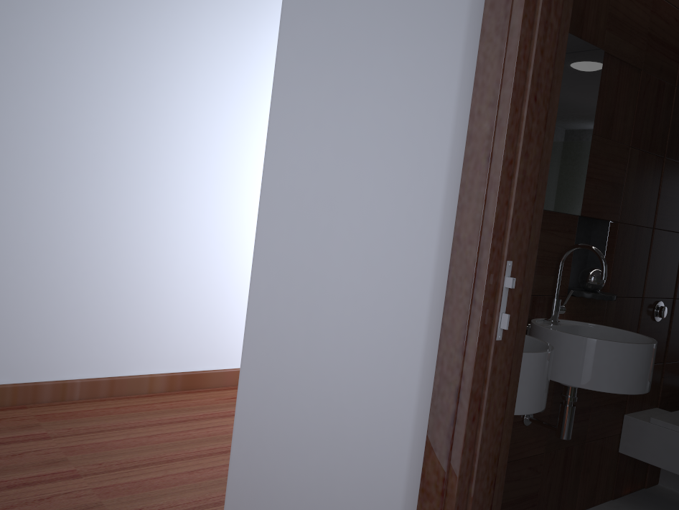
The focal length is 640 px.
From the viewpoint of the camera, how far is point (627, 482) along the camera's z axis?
10.0 ft

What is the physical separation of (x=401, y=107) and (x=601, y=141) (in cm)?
153

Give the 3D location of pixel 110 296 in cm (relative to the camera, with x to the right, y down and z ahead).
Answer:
(-125, 23, 346)

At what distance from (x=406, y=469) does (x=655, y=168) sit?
2185 mm

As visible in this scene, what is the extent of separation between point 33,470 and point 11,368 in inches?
33.1

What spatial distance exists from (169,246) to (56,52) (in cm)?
116

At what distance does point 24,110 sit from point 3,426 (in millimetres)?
1498

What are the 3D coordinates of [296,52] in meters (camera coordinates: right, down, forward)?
(-0.11, -0.52, 1.62)

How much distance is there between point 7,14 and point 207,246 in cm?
156

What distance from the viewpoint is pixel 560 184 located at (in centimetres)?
238

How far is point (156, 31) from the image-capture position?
3.43 meters

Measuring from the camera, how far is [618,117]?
8.49ft

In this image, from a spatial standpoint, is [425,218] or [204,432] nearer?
[425,218]

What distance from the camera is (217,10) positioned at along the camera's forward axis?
11.9 feet

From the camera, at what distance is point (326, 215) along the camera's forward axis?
149 centimetres

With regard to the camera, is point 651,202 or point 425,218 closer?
point 425,218

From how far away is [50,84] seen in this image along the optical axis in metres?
3.13

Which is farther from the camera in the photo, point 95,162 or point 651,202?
point 95,162

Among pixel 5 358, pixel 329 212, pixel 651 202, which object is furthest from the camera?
pixel 5 358

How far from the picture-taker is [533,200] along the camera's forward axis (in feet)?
3.63

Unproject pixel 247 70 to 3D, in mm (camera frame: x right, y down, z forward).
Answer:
(-553, -1109, 3803)

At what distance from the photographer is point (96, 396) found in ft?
11.3

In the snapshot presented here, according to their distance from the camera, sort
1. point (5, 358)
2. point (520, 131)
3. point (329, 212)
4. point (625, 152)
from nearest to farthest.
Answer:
1. point (520, 131)
2. point (329, 212)
3. point (625, 152)
4. point (5, 358)
